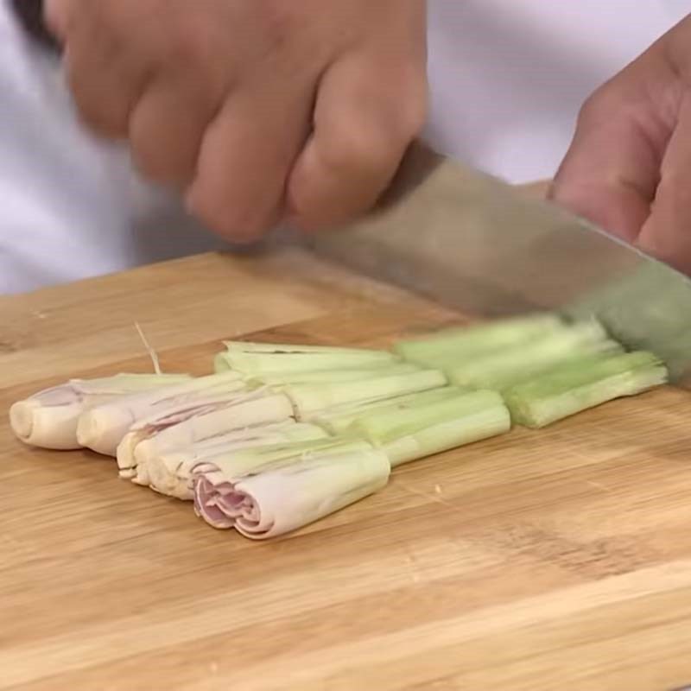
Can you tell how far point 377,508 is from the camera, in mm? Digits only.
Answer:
563
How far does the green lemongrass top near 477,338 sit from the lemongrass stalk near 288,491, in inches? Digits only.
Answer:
3.9
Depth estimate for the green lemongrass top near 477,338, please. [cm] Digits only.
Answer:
63.1
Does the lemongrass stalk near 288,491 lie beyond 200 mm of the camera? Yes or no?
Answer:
yes
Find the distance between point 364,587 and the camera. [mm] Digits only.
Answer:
534
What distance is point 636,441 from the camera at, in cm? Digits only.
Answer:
58.3
